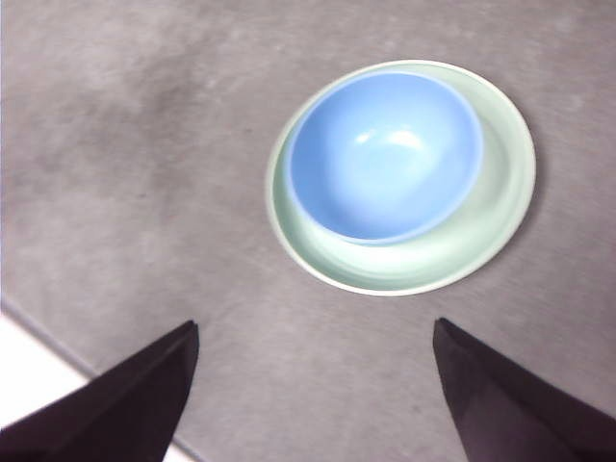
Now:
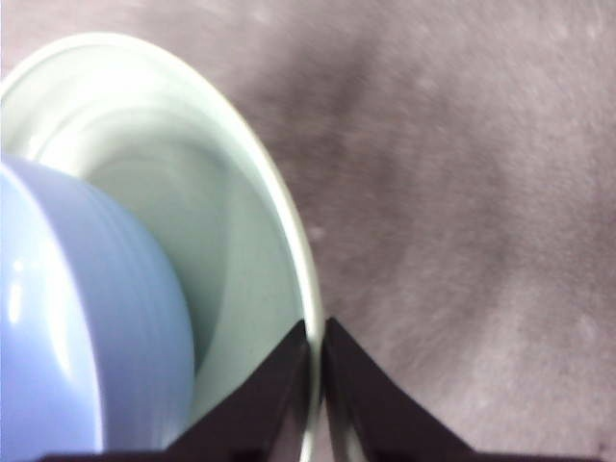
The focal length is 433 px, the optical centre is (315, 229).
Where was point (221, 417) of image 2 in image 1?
on the gripper
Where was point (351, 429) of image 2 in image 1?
on the gripper
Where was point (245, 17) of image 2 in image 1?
out of view
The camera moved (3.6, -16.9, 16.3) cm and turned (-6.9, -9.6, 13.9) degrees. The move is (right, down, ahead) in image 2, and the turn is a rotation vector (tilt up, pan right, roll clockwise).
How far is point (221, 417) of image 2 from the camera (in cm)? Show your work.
Match in image 1: it moves with the camera, so can't triangulate
Depth ≈ 7.5 cm
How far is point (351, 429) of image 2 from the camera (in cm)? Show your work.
Match in image 1: it moves with the camera, so can't triangulate
Depth ≈ 8.0 cm
